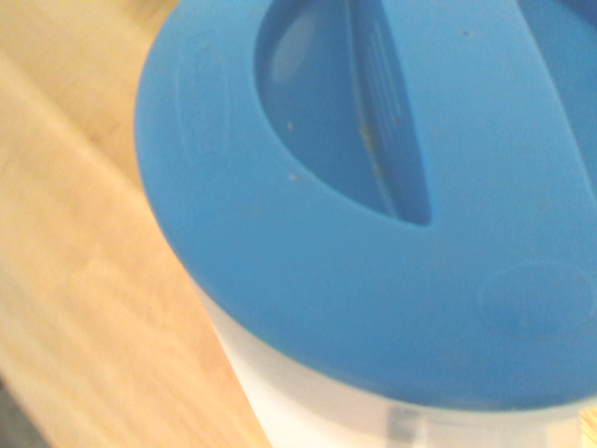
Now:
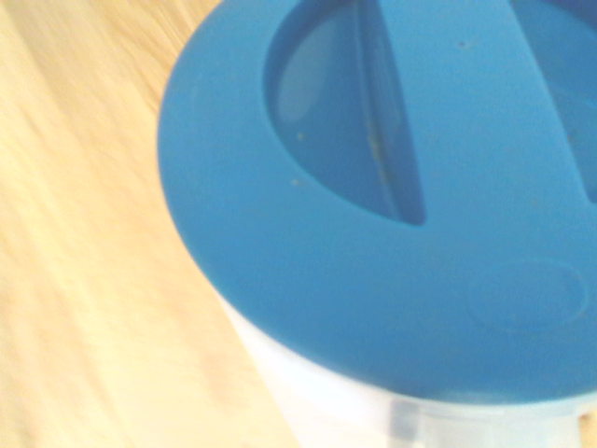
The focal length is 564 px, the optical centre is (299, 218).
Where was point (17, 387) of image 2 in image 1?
out of view
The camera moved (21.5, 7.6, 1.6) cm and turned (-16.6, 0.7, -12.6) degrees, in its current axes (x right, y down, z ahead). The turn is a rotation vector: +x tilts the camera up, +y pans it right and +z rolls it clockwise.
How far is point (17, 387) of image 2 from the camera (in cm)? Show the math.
Same point in image 1: out of view, so can't triangulate
Depth by eye ≈ 34.1 cm
